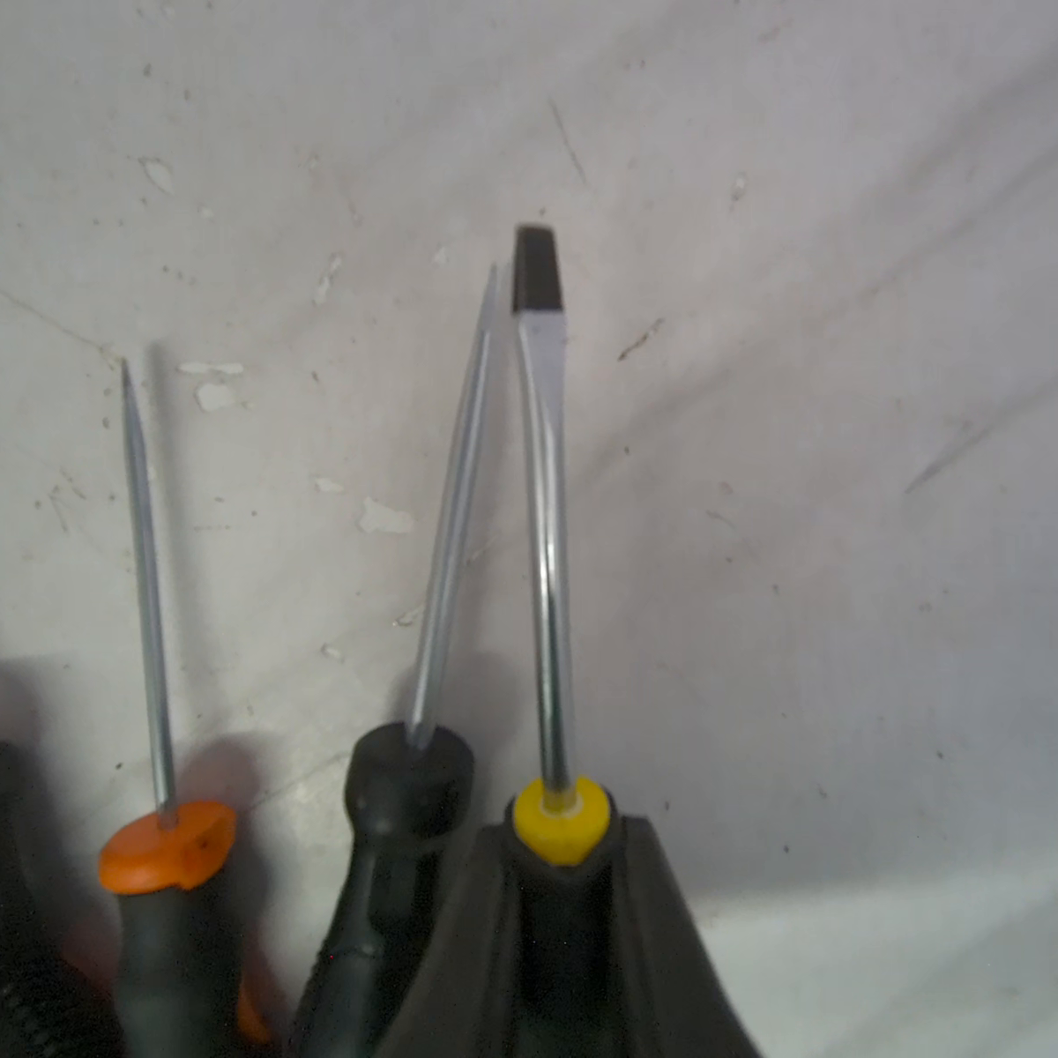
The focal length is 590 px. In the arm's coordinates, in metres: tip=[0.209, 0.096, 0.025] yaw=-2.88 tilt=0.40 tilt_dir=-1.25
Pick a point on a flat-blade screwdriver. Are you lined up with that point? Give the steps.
Flat-blade screwdriver: at (413, 762)
Spot straight below the gripper: (566, 807)
Error right in the picture ~ -0.024 m
Error up in the picture ~ 0.014 m
Picture right, in the arm's axes = (cos(yaw), sin(yaw)) = (cos(-2.88), sin(-2.88)) = (-0.966, -0.259)
Picture up, in the arm's axes = (-sin(yaw), cos(yaw)) = (0.259, -0.966)
Move = error right * picture right + error up * picture up = -0.024 * (-0.966, -0.259) + 0.014 * (0.259, -0.966) = (0.027, -0.007) m
Goal = tip + move = (0.209, 0.096) + (0.027, -0.007) = (0.236, 0.089) m
Length of the move = sqrt(0.027**2 + (-0.007)**2) = 0.028 m
Lined up (within 0.02 m)? 0.028 >= 0.02, so no
